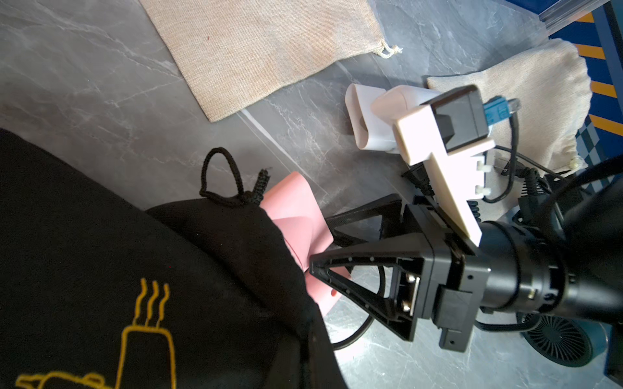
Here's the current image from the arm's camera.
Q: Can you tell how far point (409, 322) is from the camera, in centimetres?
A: 14.1 cm
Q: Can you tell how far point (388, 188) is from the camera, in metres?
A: 0.259 m
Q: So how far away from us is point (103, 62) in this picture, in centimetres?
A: 17.3 cm
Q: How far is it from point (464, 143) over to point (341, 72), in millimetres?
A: 173 mm
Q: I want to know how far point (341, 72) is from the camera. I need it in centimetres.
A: 25.9 cm
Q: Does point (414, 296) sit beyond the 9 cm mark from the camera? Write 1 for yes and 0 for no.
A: 1
